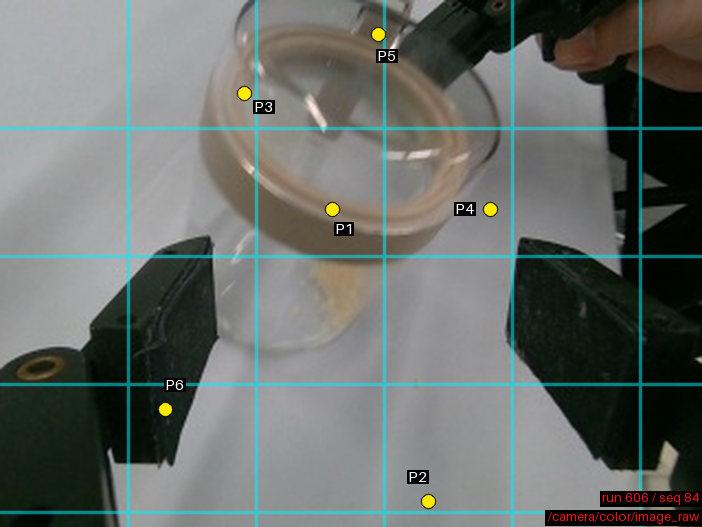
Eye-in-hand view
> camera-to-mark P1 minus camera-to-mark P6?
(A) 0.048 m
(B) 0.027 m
(A) 0.048 m
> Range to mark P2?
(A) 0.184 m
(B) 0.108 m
(A) 0.184 m
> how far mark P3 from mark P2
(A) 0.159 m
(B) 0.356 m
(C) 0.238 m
(A) 0.159 m
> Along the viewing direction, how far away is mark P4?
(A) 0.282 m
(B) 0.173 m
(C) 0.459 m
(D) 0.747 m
(A) 0.282 m
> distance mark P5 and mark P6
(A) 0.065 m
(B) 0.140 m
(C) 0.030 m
(B) 0.140 m
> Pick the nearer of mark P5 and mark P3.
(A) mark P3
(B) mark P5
(A) mark P3
